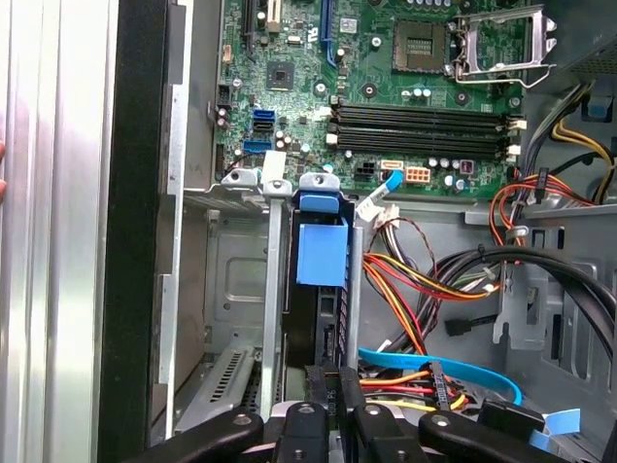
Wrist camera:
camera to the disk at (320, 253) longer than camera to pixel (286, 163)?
nope
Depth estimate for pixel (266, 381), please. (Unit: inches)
6.7 inches
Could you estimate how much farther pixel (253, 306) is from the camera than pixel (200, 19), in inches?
2.4 inches
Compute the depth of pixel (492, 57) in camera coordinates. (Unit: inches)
12.3 inches
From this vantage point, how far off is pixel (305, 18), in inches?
12.2 inches
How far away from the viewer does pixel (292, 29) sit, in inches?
12.2 inches
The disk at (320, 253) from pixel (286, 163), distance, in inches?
6.1 inches
